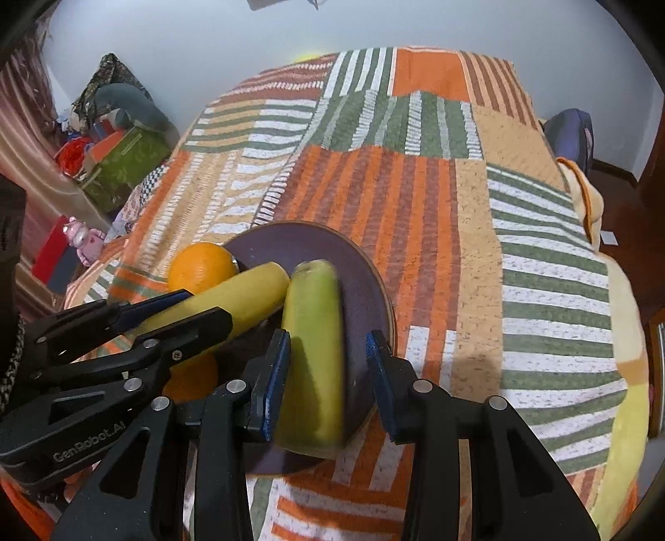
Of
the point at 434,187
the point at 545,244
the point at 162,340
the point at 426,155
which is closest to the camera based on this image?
the point at 162,340

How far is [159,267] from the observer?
274mm

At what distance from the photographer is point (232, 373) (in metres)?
0.165

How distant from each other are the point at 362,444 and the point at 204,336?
107 mm

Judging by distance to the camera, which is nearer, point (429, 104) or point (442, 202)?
point (442, 202)

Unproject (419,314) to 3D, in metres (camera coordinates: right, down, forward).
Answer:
(0.062, 0.025, 0.159)

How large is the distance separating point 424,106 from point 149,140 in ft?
4.971

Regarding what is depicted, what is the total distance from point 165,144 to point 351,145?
153.5 cm

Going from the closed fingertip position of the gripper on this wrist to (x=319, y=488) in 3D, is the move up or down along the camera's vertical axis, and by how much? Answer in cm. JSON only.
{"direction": "down", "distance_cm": 9.1}

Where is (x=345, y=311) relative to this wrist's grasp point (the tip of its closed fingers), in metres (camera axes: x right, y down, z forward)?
(0.012, -0.014, 0.034)

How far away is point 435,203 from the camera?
205 millimetres

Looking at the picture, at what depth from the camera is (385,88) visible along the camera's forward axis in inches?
11.11

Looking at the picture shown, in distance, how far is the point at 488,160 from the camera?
0.211m

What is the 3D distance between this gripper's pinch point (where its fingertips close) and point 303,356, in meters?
0.013

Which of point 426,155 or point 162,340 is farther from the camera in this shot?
point 426,155

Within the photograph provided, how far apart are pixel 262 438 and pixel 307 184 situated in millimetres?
231

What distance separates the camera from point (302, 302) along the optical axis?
152mm

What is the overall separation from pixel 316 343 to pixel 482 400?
107mm

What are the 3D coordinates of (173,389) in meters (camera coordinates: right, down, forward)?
(-0.094, 0.070, 0.128)

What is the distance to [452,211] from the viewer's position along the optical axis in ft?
0.643

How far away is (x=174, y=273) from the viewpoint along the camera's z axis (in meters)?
0.178

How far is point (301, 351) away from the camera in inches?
5.02

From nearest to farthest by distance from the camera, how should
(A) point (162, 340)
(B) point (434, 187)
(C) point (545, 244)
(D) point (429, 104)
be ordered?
(A) point (162, 340)
(C) point (545, 244)
(B) point (434, 187)
(D) point (429, 104)

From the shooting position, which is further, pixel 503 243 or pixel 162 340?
pixel 503 243

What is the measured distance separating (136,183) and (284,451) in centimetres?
149.3

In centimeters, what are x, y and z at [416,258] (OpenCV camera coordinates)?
(6.8, -1.3, 18.1)

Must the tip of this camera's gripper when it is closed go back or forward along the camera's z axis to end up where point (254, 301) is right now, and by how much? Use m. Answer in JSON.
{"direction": "forward", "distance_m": 0.025}
